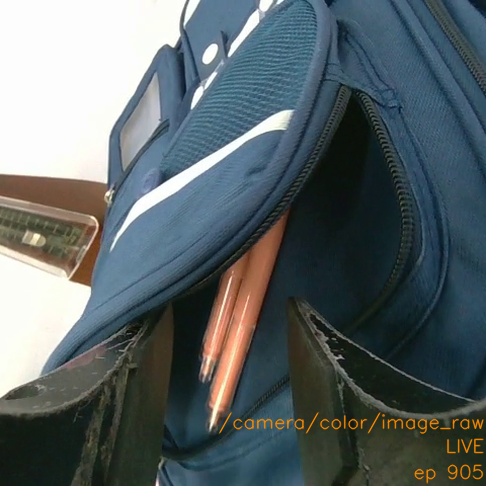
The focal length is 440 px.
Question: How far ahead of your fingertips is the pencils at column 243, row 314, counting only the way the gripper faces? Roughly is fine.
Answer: Approx. 1 centimetre

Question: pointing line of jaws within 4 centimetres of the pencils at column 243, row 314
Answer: Yes

